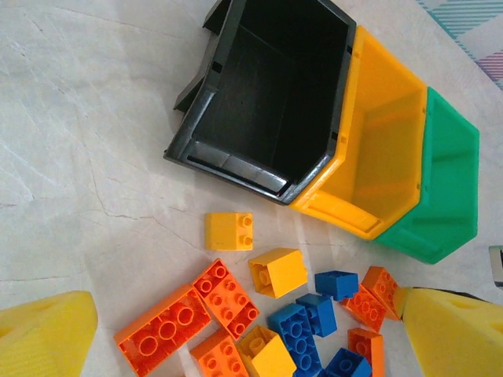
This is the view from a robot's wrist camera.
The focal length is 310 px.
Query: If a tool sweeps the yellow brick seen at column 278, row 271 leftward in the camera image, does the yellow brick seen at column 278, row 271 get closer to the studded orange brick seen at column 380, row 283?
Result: No
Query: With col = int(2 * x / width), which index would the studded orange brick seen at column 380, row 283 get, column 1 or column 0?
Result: Column 1
